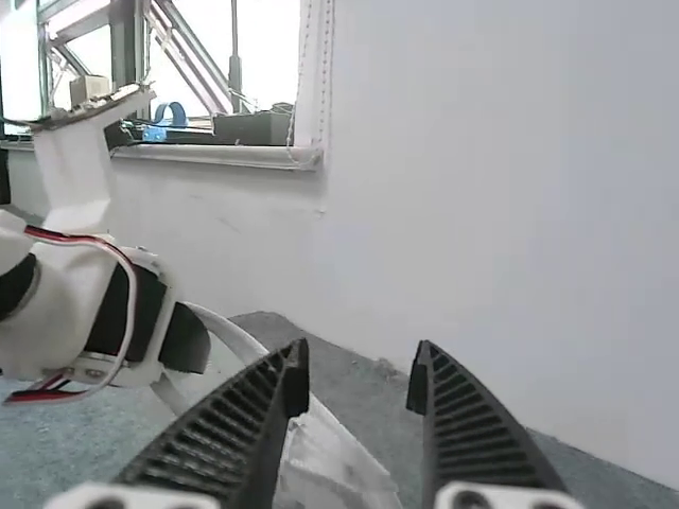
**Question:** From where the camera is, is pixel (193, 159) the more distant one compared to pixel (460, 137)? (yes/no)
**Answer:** Yes.

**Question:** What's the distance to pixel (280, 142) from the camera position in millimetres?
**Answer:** 720 mm.

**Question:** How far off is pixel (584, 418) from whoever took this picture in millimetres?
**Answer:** 435 mm.

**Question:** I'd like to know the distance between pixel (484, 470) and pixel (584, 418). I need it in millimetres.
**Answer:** 417 mm.

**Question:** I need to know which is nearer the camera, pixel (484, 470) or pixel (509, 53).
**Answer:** Pixel (484, 470).

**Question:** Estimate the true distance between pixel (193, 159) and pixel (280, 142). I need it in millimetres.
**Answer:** 190 mm.

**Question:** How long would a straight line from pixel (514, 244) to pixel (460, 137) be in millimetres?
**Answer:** 122 mm.

